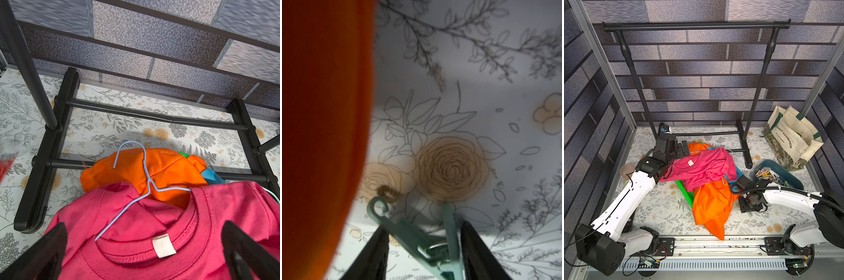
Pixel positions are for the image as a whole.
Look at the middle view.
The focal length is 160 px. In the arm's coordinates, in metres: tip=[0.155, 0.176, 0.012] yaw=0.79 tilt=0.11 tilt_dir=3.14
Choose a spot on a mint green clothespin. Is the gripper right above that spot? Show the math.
Mint green clothespin: at (415, 237)
Spot straight below the gripper: (424, 225)
Offset right in the image: about -0.006 m
Offset up in the image: about -0.008 m
Image right, in the arm's axes = (cos(yaw), sin(yaw)) = (cos(0.79), sin(0.79)) = (0.704, 0.710)
Image up, in the arm's axes = (-sin(yaw), cos(yaw)) = (-0.710, 0.704)
Move = offset right * image right + offset up * image up = -0.006 * (0.704, 0.710) + (-0.008) * (-0.710, 0.704) = (0.001, -0.010) m
Target = tip + move = (0.155, 0.176) + (0.001, -0.010) = (0.156, 0.166) m
Distance to move = sqrt(0.001^2 + (-0.010)^2) = 0.010 m
Lined up (within 0.02 m)? 0.010 < 0.02, so yes
